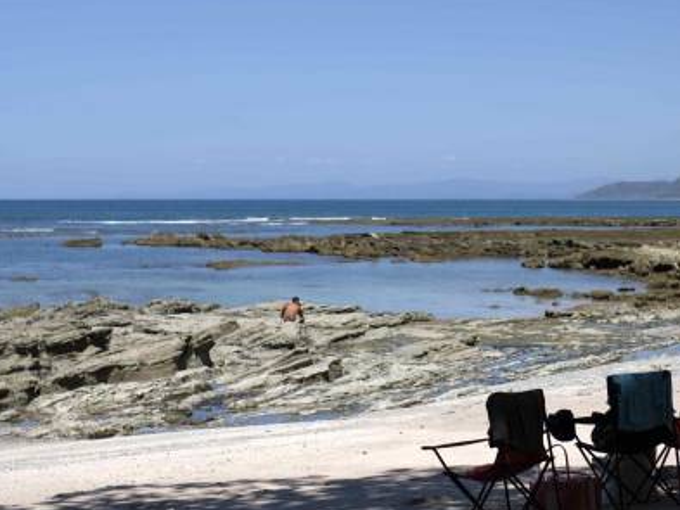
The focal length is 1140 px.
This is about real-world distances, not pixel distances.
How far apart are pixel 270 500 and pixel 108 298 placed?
29.6 m

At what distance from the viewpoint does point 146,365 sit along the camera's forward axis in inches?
808

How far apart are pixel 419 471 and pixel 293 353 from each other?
11.3m

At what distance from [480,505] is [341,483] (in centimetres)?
282

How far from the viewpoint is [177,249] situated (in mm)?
69592

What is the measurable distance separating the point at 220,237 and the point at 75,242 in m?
9.38

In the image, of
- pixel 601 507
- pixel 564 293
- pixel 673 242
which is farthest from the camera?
pixel 673 242

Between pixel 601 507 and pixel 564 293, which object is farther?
pixel 564 293

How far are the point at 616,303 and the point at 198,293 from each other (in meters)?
14.6

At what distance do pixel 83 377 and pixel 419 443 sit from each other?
978cm

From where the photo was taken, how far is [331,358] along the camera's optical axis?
2053 cm

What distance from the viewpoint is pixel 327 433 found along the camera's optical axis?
1325 cm

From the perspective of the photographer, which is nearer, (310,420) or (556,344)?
(310,420)

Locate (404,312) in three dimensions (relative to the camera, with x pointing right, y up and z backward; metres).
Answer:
(1.78, -1.58, -31.54)

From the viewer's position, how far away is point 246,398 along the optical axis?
18281 mm

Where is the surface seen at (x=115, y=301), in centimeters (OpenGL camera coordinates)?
(-698, -145, -3585)

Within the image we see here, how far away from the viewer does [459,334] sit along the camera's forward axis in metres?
24.7

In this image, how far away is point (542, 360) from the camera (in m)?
21.8

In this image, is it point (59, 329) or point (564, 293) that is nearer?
point (59, 329)

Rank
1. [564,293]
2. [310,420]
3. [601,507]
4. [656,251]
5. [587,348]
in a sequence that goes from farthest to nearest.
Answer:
[656,251] > [564,293] > [587,348] > [310,420] > [601,507]

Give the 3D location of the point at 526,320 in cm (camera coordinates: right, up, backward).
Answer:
(460, -162, -2790)

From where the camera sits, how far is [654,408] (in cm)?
707

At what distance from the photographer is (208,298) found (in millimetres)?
37598
